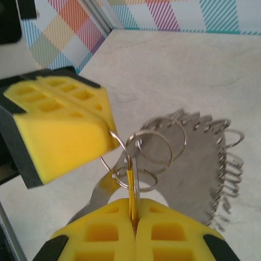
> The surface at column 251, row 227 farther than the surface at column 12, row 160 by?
16.7 centimeters.
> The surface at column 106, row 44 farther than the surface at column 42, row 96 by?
67.4 centimeters.
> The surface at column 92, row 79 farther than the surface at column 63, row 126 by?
62.5 centimeters.
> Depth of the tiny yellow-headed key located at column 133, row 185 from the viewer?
8.1 centimeters.
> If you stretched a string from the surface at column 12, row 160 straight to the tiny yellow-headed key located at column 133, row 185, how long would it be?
10.1 centimeters.
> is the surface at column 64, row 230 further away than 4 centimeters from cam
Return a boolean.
True
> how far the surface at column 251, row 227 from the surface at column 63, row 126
33.4 centimeters.
